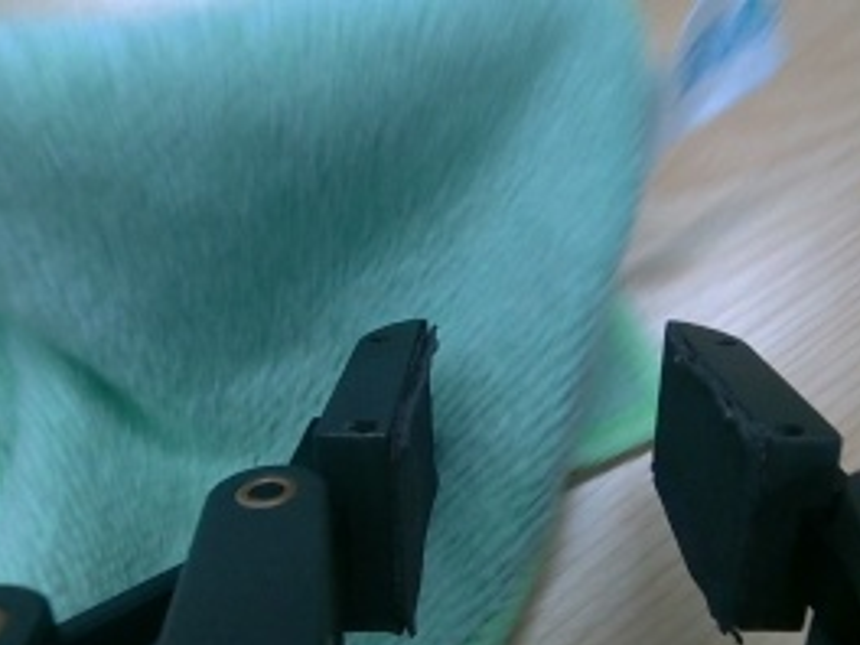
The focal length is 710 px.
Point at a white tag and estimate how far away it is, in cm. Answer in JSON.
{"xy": [728, 53], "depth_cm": 16.6}
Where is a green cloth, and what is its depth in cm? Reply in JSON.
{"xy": [206, 268], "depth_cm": 11.5}
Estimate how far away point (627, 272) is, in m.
0.144
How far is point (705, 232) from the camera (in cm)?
14.7
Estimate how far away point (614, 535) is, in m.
0.123
